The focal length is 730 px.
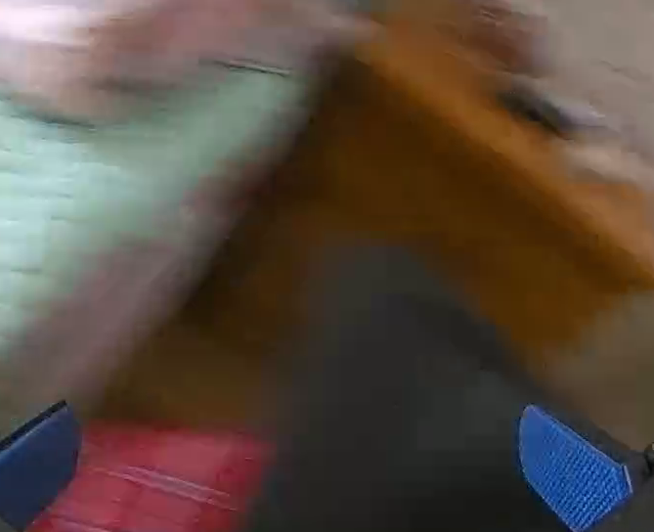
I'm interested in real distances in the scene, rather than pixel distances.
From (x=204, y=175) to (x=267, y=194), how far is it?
394 mm

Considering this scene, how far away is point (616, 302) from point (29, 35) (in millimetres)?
629

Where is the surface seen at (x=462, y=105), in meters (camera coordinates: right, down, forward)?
(0.133, -0.155, 0.693)

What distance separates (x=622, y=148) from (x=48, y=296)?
744 millimetres

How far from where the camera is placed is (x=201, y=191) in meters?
0.403

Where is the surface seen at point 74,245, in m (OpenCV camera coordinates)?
(-0.108, -0.008, 0.301)

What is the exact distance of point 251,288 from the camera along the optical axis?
870 millimetres

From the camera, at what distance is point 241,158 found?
441mm

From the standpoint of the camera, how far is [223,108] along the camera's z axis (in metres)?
0.434

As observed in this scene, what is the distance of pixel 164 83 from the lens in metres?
0.397

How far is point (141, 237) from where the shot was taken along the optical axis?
0.349 meters

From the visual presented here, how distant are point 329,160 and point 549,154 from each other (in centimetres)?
22.7

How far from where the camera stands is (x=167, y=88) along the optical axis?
402 millimetres

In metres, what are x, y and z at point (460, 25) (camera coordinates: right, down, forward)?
(0.160, -0.283, 0.827)

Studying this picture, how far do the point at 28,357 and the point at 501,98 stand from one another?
0.602 meters

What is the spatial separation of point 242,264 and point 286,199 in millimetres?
113

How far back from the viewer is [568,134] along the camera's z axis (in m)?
0.771

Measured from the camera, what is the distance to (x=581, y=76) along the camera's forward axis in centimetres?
98.4
